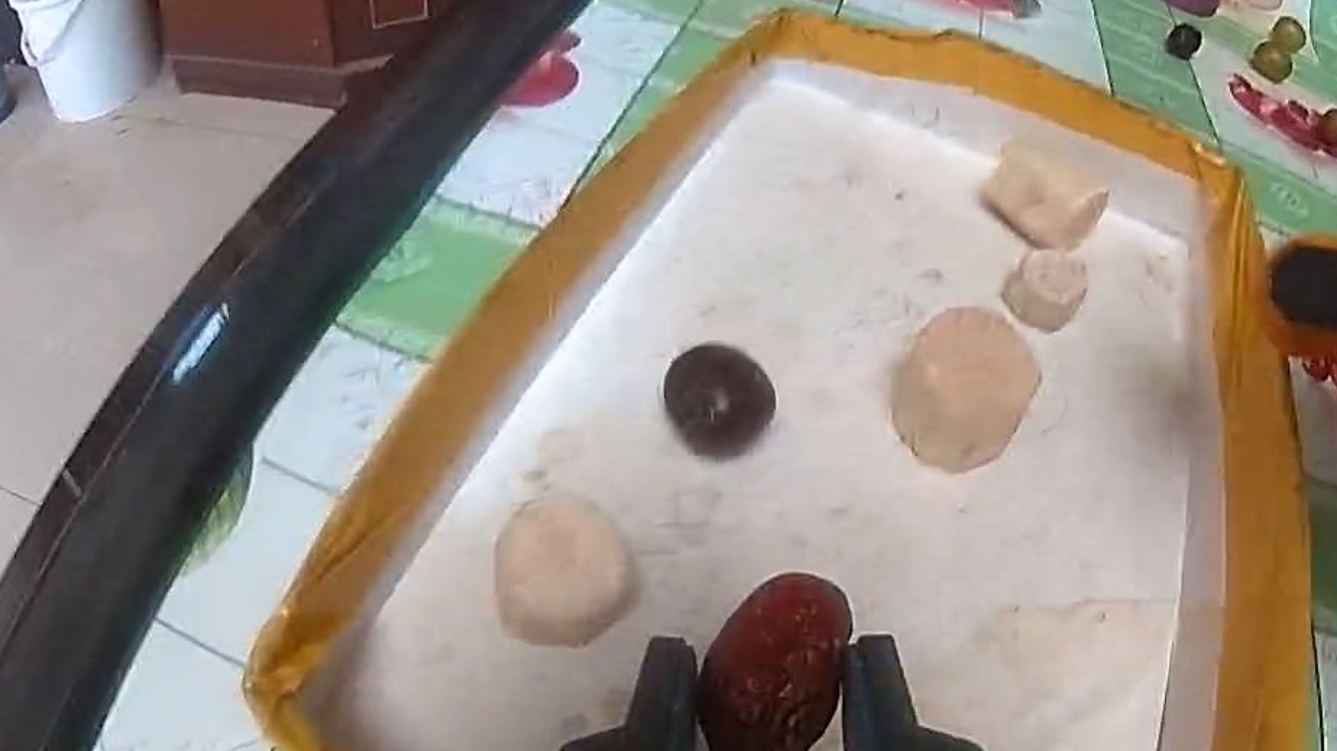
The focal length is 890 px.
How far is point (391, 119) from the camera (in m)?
0.269
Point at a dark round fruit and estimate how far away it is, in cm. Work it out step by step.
Pixel: (718, 394)
Opposite edges: (676, 358), (756, 439)
Span in the image = √((756 - 676)² + (439 - 358)²) = 114 px
Actual span ≈ 2.7 cm
Distance = focal length × actual span / span in the image = 890 × 2.7 / 114 = 21.1 cm
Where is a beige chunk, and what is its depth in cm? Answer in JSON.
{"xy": [967, 381], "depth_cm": 21.4}
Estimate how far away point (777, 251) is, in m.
0.269
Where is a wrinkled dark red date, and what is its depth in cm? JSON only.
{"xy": [774, 662], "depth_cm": 11.5}
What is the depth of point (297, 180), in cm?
25.9
